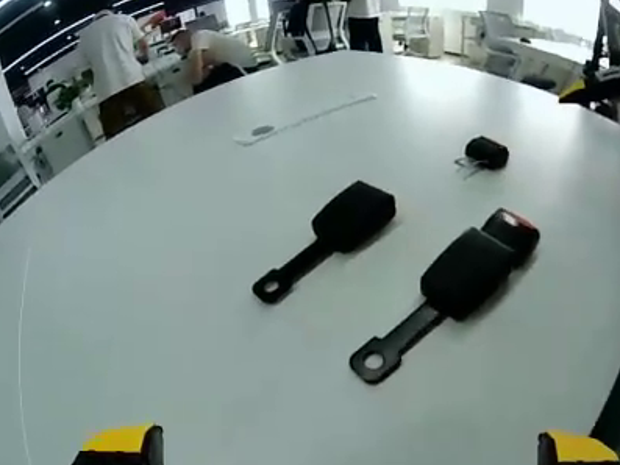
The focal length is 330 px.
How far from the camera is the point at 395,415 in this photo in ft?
0.612

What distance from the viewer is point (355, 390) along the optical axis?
206 millimetres

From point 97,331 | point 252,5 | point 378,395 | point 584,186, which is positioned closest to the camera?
point 378,395

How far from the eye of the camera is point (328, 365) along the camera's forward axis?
8.84 inches

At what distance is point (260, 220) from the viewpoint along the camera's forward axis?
1.210 ft

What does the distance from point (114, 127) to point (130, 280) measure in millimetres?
2465

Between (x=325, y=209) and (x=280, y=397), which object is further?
(x=325, y=209)

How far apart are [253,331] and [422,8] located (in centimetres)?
474.8

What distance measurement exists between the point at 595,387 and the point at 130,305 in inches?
17.02

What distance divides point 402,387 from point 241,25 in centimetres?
465.3

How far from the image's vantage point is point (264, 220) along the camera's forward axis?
1.205ft

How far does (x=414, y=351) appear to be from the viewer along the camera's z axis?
8.67 inches

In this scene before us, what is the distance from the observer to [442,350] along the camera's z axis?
8.51 inches

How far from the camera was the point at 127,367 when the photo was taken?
0.248 metres

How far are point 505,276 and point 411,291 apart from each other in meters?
0.080

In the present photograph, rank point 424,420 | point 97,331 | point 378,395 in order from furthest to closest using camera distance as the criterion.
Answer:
point 97,331, point 378,395, point 424,420

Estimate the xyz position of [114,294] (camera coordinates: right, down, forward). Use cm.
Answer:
(-22.3, 6.2, 32.3)

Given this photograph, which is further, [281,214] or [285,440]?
[281,214]

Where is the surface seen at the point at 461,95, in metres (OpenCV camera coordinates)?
(0.313, -0.304, 0.615)

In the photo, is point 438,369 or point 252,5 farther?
point 252,5

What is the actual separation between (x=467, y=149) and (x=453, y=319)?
256 millimetres

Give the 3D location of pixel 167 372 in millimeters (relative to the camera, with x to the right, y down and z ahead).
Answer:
(-121, 111, 239)

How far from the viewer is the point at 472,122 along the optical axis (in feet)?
1.651
